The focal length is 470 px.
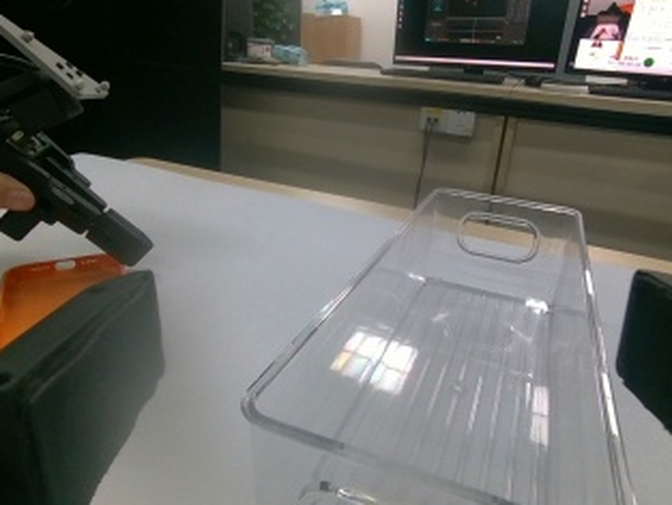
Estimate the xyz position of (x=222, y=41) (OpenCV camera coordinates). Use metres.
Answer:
(-0.323, -0.599, 1.329)

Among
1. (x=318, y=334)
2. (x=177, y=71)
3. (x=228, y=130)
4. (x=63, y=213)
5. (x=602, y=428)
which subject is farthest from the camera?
(x=228, y=130)

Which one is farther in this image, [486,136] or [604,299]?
[486,136]

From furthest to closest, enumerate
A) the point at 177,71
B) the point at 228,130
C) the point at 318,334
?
1. the point at 228,130
2. the point at 177,71
3. the point at 318,334

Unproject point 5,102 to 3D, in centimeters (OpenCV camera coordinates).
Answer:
(-19.5, -8.9, 27.8)

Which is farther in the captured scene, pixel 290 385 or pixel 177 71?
pixel 177 71

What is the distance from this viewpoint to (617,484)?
0.372ft

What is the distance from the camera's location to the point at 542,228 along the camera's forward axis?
319 mm

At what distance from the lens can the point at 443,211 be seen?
342 millimetres

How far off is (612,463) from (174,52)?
1515 millimetres

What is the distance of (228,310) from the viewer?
1.029 feet

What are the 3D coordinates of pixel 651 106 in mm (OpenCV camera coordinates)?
(707, -327, 1021)

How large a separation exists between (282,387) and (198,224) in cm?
32.5

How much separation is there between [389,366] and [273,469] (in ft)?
0.459

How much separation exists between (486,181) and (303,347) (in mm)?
1443

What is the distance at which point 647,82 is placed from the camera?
4.800ft

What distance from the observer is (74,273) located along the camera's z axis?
0.335 metres

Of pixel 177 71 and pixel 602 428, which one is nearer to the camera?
pixel 602 428

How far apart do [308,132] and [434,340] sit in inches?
57.18

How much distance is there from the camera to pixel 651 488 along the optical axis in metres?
0.199

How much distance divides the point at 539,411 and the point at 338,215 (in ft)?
0.975

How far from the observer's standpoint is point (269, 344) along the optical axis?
0.281 meters

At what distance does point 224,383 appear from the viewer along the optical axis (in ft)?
0.818
